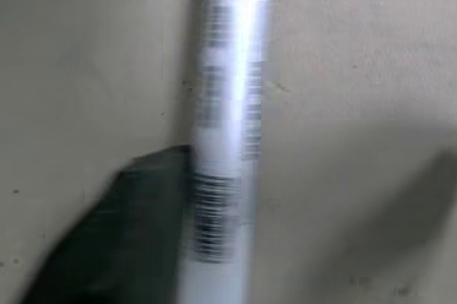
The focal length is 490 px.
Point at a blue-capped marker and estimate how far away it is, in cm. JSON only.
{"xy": [227, 124], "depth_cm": 10.2}
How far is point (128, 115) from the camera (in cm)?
11.5
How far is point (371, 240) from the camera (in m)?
0.114
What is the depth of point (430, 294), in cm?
11.4
